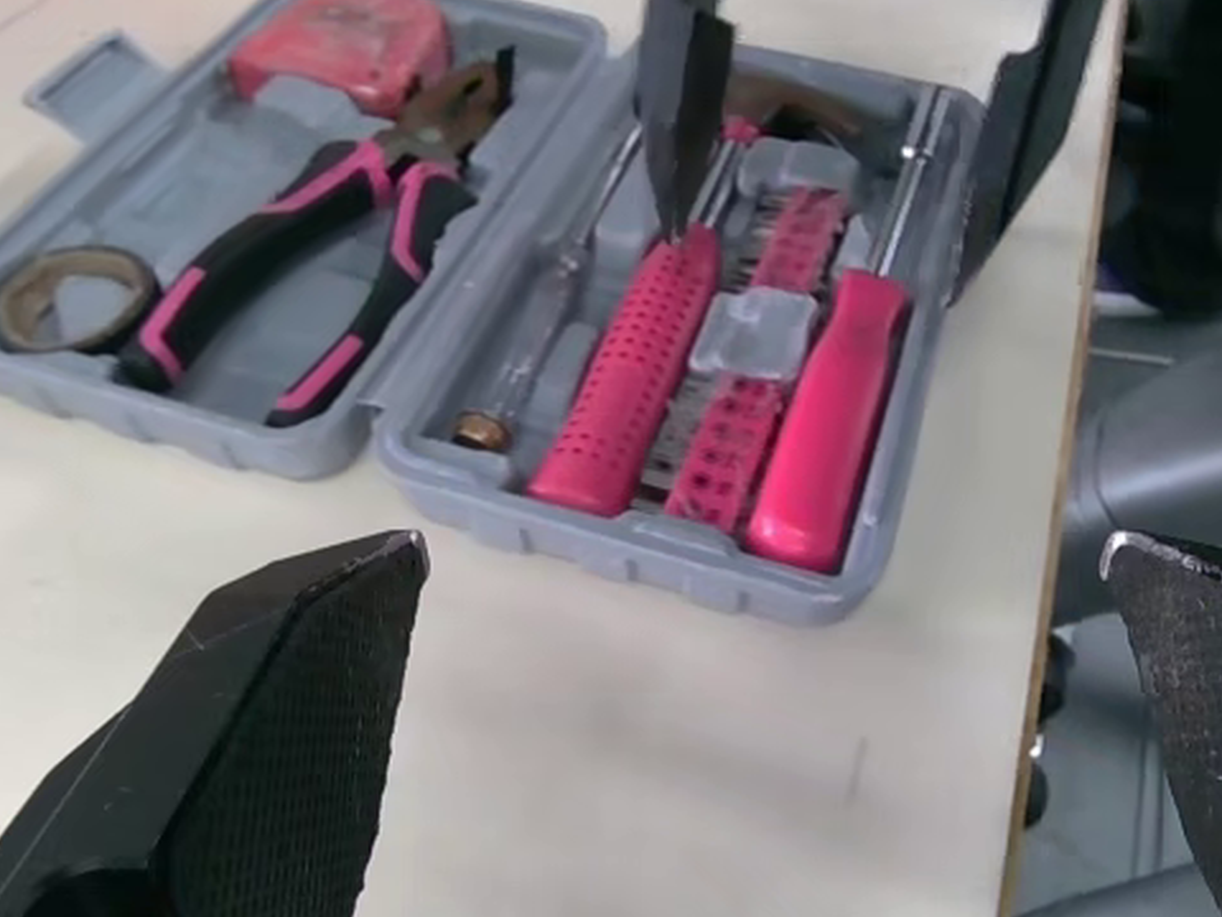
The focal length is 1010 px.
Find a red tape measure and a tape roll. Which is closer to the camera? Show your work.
Red tape measure: at (342, 44), depth ≈ 31.9 cm
Tape roll: at (67, 296), depth ≈ 26.0 cm
Compare the depths: 26.0 < 31.9
Closer: tape roll
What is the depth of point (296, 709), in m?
0.071
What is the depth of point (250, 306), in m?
0.262
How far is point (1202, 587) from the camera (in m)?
0.087
